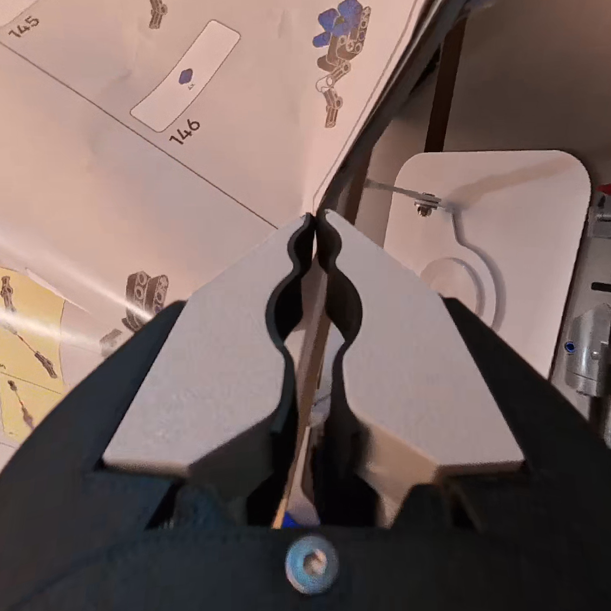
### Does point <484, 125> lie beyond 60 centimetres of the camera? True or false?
false

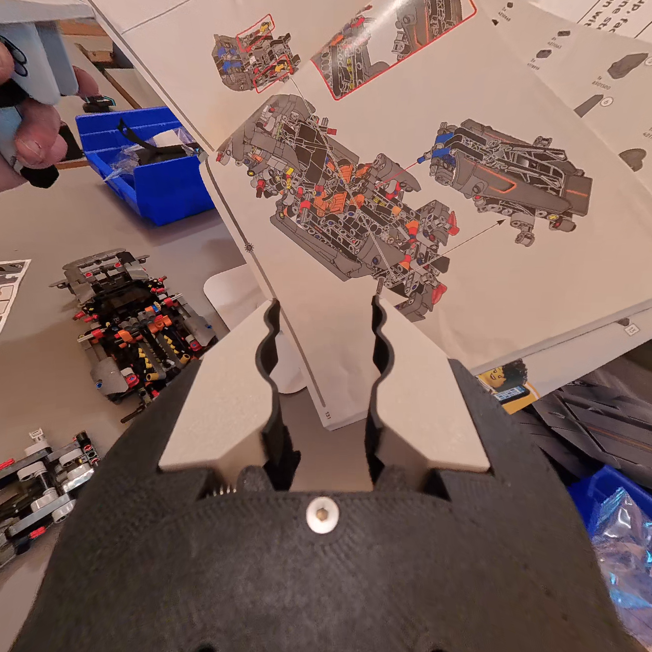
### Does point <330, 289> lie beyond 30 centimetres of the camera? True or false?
false

